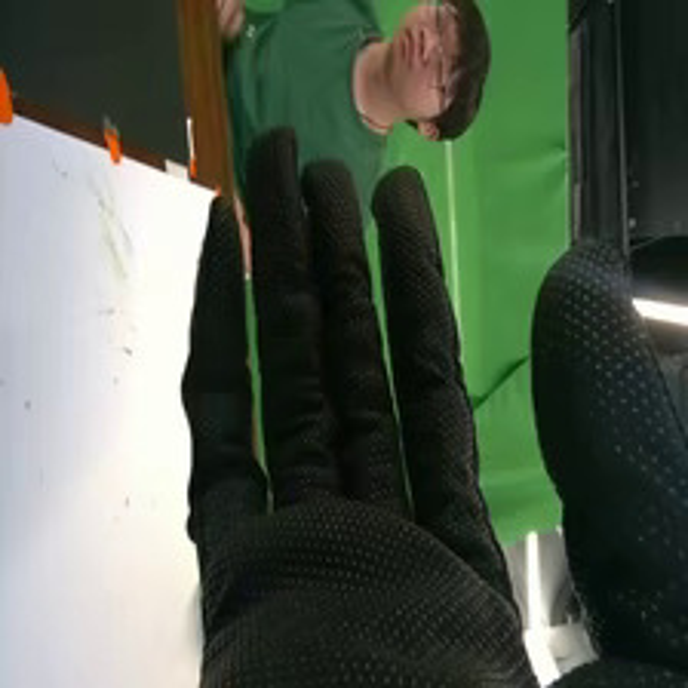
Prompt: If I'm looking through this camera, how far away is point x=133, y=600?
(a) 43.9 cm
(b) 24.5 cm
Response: b

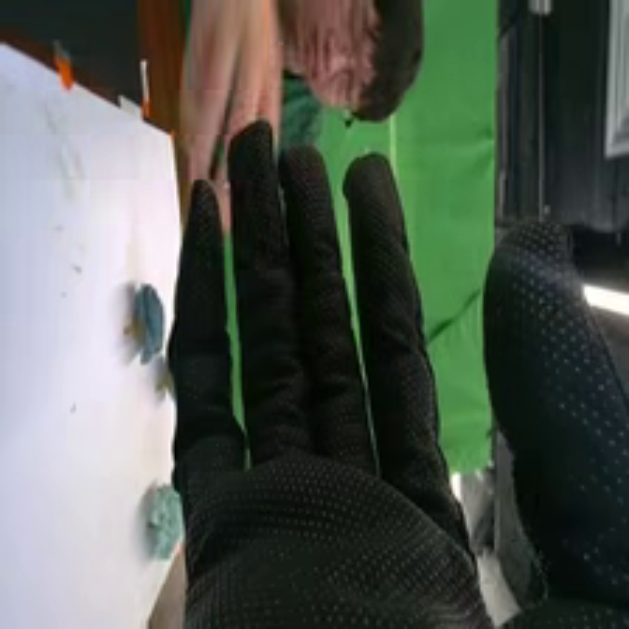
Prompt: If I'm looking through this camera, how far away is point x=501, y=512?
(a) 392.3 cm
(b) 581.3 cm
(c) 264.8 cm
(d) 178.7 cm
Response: c

